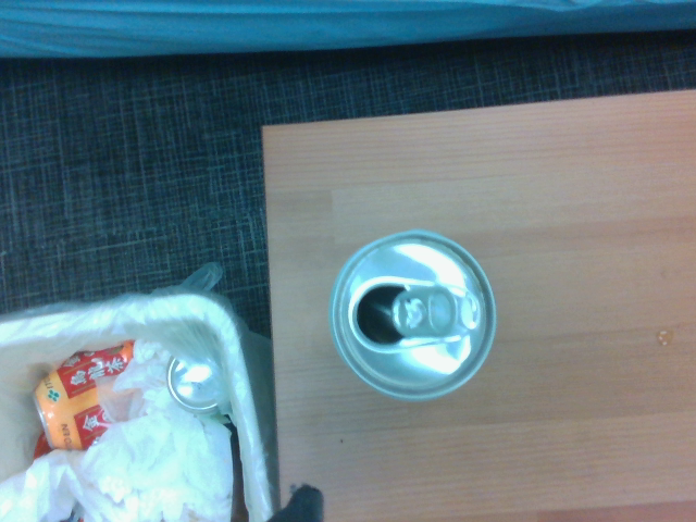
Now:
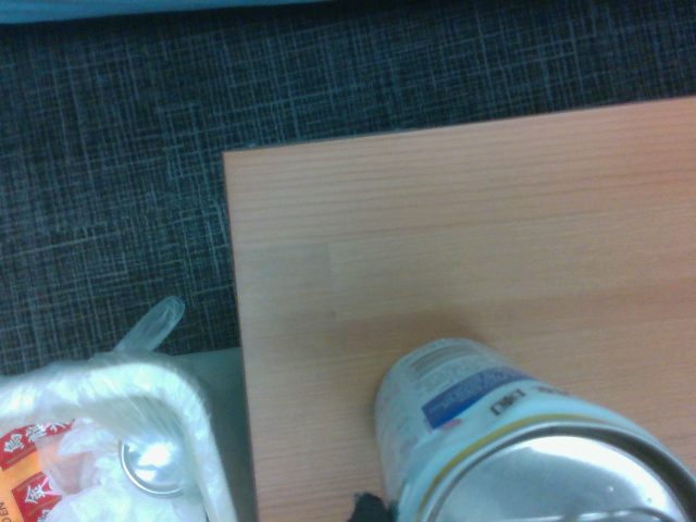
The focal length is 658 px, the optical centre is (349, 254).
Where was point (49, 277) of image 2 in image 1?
[103, 273]
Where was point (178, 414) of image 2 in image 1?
[217, 335]
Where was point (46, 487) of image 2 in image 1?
[100, 418]
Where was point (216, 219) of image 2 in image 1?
[248, 228]
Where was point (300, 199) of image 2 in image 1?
[314, 159]
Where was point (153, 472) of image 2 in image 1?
[193, 387]
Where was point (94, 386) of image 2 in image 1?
[156, 309]
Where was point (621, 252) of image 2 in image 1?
[534, 204]
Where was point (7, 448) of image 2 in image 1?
[72, 381]
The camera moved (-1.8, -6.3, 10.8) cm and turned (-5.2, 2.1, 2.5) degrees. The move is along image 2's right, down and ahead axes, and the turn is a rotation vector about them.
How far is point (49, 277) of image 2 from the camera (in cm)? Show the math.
Same point in image 1: (103, 273)
Lens distortion: small
Without the rotation = (103, 273) rotated by (5.2, -2.1, -2.5) degrees = (75, 225)
Parallax in y = 225 − 277 = -52 px
Pixels from centre = 225 − 254 = -29 px
Depth = (focal length × move down − pixels from centre × move ahead) / parallax = (658 × (-6.3) − (-29) × 10.8) / (-52) = (-4145.4 − (-313.2)) / (-52) = -3832.2 / (-52) = 73.7 cm
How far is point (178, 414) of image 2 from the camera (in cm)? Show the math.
Same point in image 1: (217, 335)
Lens distortion: small
Without the rotation = (217, 335) rotated by (5.2, -2.1, -2.5) degrees = (195, 281)
Parallax in y = 281 − 414 = -133 px
Pixels from centre = 281 − 254 = 27 px
Depth = (focal length × move down − pixels from centre × move ahead) / parallax = (658 × (-6.3) − 27 × 10.8) / (-133) = (-4145.4 − 291.6) / (-133) = -4437 / (-133) = 33.4 cm
